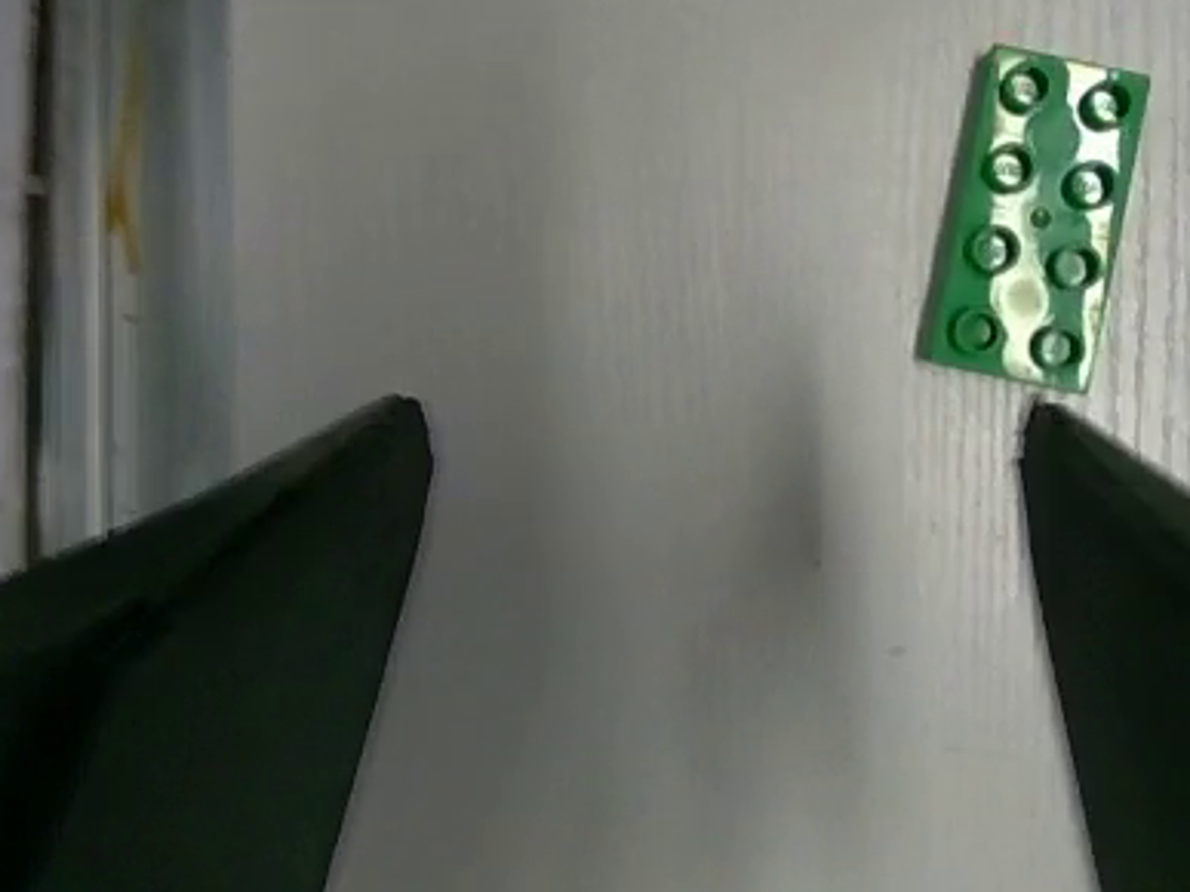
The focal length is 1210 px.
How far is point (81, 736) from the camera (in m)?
0.074
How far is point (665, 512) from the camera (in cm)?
24.1
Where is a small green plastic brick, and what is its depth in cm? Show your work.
Pixel: (1040, 176)
Edge pixels: (1002, 377), (1065, 61)
Size in pixels = √((1065 − 1002)² + (377 − 61)²) = 322 px
True size ≈ 6.3 cm
Depth = focal length × true size ÷ size in pixels = 1210 × 6.3 ÷ 322 = 23.7 cm
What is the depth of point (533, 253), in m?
0.243
